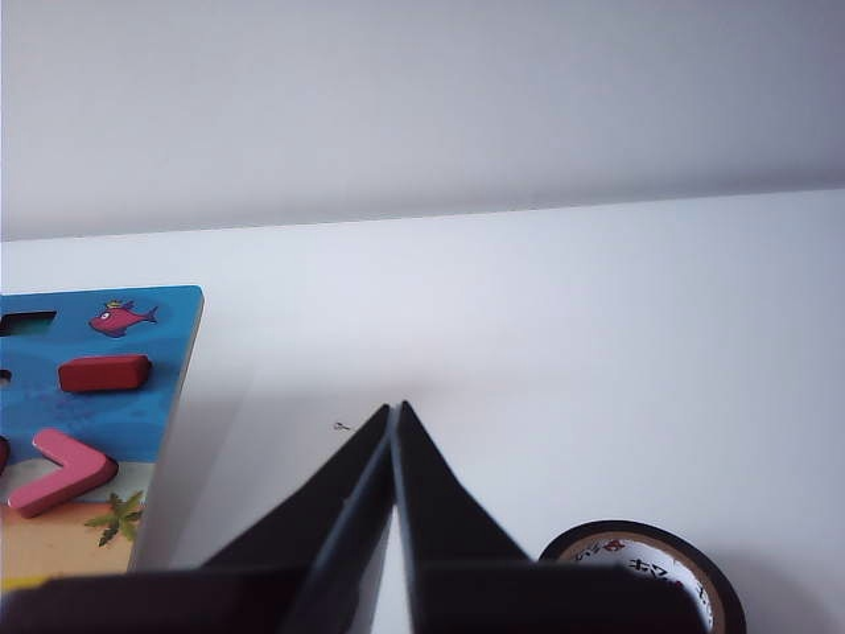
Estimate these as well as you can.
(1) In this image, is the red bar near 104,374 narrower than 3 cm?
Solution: Yes.
